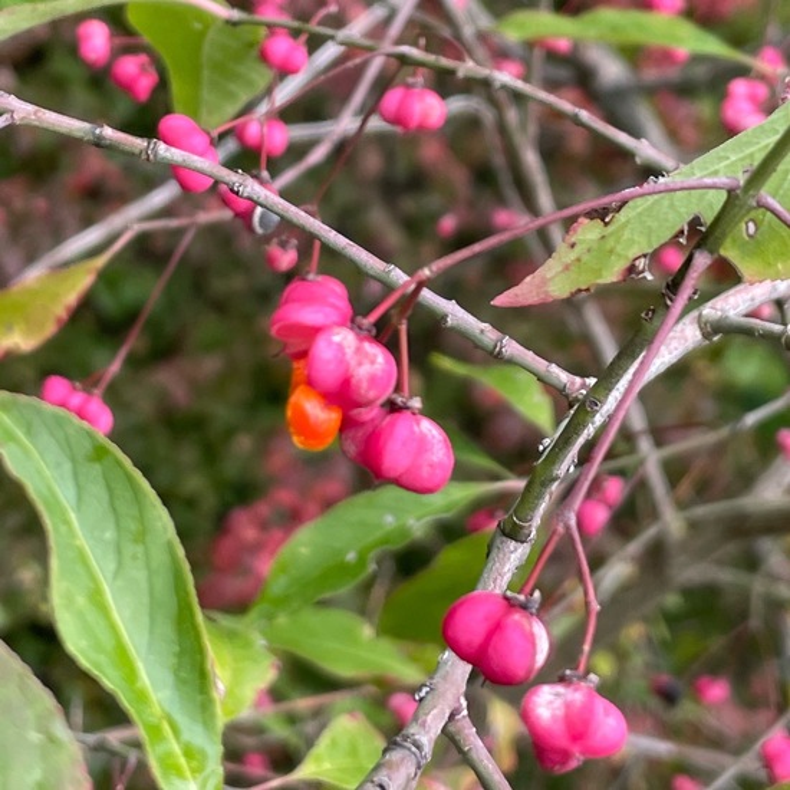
How far from the camera would you say the pink fruit on stalk @ (496, 637) is, in inches? Just the number.
7.0
Give an estimate of the overall length of the pink fruit on stalk @ (496, 637). I need it in inches. Just the number.
0.5
how long is the thing, the cluster of pink berry @ (354, 389)
I need it in inches. Just the number.
1.1
Give the 3D distance separating the cluster of pink berry @ (354, 389) and the pink fruit on stalk @ (496, 637). I need it in inches. Just the number.
1.3
If you measured from the camera, would the cluster of pink berry @ (354, 389) or the green leaf @ (618, 29) be closer?
cluster of pink berry
